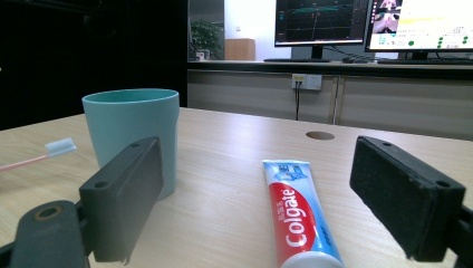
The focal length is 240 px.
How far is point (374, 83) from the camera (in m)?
1.276
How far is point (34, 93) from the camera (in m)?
1.087
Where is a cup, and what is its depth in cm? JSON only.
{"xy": [134, 131], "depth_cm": 20.1}
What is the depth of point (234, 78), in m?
1.583
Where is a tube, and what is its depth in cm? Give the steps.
Position in the image: (298, 218)
Opposite edges: (272, 218), (323, 211)
Span in pixels = sqrt((323 - 272)^2 + (218 - 211)^2) = 51 px
Real span: about 3.7 cm
Depth = focal length * real span / span in pixels = 240 * 3.7 / 51 = 17.4 cm
